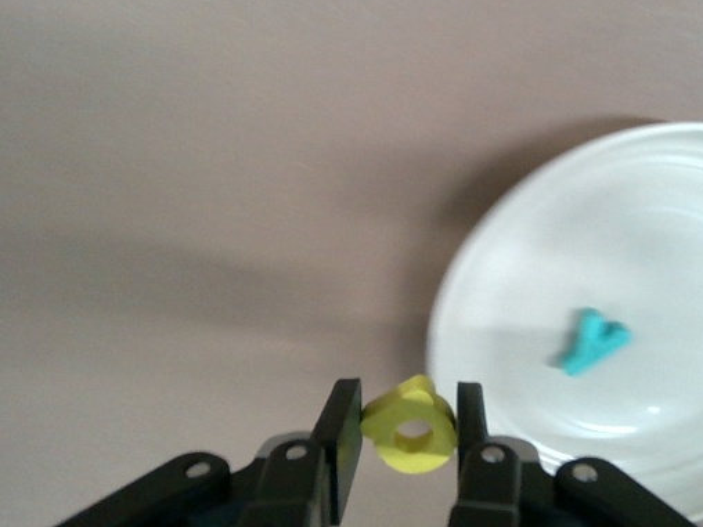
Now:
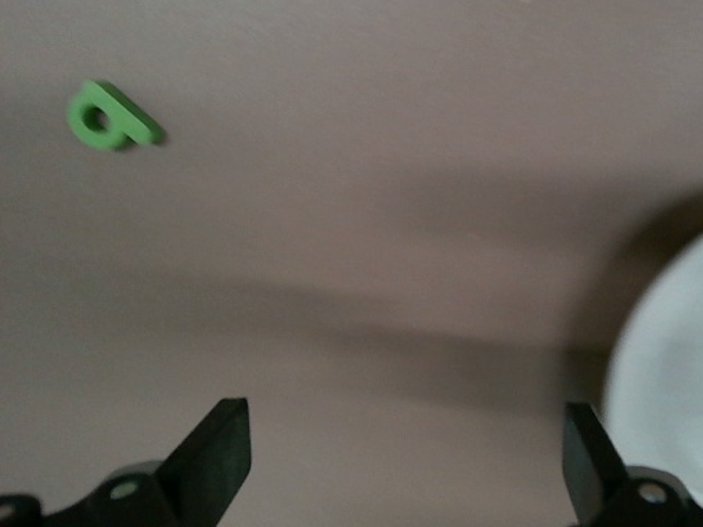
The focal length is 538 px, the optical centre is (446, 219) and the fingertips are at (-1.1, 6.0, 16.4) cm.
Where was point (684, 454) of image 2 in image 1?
[521, 402]
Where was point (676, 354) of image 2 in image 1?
[511, 300]
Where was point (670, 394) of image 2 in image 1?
[506, 341]
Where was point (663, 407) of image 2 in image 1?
[499, 353]
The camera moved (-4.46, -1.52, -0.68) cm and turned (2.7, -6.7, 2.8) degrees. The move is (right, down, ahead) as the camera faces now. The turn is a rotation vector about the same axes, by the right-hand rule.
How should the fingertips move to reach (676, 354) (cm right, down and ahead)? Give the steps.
Same point in image 1: (511, 300)
Lens distortion: small
Without the rotation = (511, 300) rotated by (-2.7, 6.7, -2.8) degrees = (582, 323)
Disparity in x = 582 − 676 = -94 px
Pixels from centre = 582 − 446 = 136 px
Depth = (focal length × move right − pixels from centre × move ahead) / disparity = (538 × (-4.46) − 136 × (-0.68)) / (-94) = (-2399.48 − (-92.48)) / (-94) = -2307 / (-94) = 24.5 cm
Right of the camera ≈ 10.6 cm
Down from the camera ≈ 6.3 cm
Offset = (right, down, depth) − fingertips = (10.6, 6.3, 24.5) − (-1.1, 6.0, 16.4) = (11.7, 0.3, 8.1) cm
Between the fingers? no
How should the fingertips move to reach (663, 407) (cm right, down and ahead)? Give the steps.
Same point in image 1: (499, 353)
Lens distortion: small
Without the rotation = (499, 353) rotated by (-2.7, 6.7, -2.8) degrees = (572, 379)
Disparity in x = 572 − 663 = -91 px
Pixels from centre = 572 − 446 = 126 px
Depth = (focal length × move right − pixels from centre × move ahead) / disparity = (538 × (-4.46) − 126 × (-0.68)) / (-91) = (-2399.48 − (-85.68)) / (-91) = -2313.8 / (-91) = 25.4 cm
Right of the camera ≈ 10.4 cm
Down from the camera ≈ 9.0 cm
Offset = (right, down, depth) − fingertips = (10.4, 9.0, 25.4) − (-1.1, 6.0, 16.4) = (11.5, 3.0, 9.0) cm
Between the fingers? no
